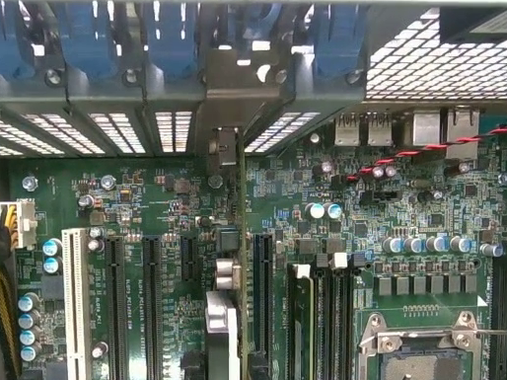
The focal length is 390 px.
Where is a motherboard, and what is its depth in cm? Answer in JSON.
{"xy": [372, 301], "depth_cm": 22.6}
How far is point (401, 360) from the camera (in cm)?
22.7
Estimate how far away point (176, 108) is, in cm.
11.6
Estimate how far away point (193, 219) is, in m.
0.217
